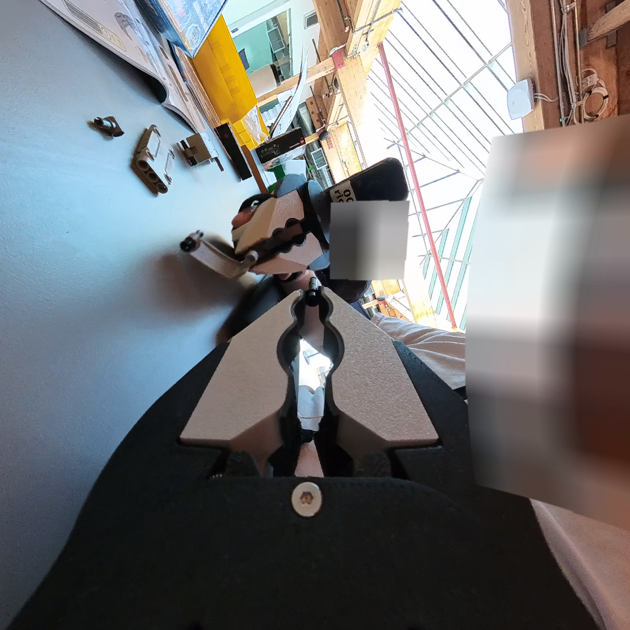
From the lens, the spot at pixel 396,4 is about 4796 millimetres away.
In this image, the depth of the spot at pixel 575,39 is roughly 1940 millimetres.
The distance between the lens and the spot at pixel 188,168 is 270 millimetres.
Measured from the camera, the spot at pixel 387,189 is 255 millimetres away.
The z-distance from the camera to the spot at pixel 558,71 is 2000 millimetres.
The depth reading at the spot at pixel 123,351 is 104 millimetres.
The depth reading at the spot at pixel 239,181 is 570 millimetres.
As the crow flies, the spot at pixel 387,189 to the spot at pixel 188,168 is 202 millimetres.
